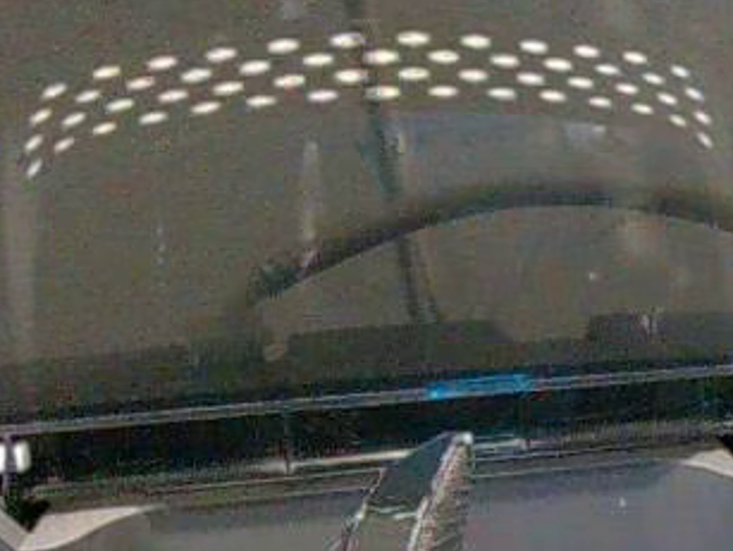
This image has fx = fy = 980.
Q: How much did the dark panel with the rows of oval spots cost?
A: Can't tell from the photo
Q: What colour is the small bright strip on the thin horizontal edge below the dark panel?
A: Blue
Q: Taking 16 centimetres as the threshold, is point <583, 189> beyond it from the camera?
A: Yes.
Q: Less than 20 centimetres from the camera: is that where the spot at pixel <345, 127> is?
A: No.
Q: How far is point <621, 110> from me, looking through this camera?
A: Roughly 38.1 centimetres from the viewpoint.
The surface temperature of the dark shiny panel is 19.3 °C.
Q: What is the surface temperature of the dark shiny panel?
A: 19.3 °C
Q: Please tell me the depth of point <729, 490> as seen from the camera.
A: It's roughly 37.4 centimetres from the lens.
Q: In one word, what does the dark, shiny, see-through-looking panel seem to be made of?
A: Glass
